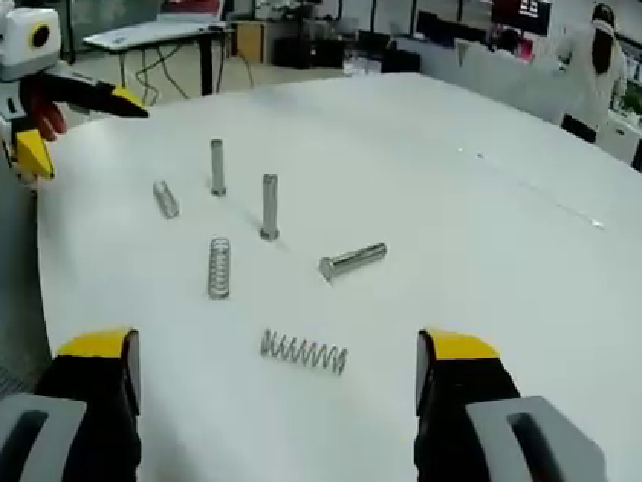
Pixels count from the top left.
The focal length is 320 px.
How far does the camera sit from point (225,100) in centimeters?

~58.6 centimetres

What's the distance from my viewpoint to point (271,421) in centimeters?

~15.9 centimetres

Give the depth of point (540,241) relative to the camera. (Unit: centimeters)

~31.9 centimetres

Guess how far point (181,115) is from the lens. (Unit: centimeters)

~49.9 centimetres

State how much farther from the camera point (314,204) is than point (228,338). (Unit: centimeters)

~13.1 centimetres

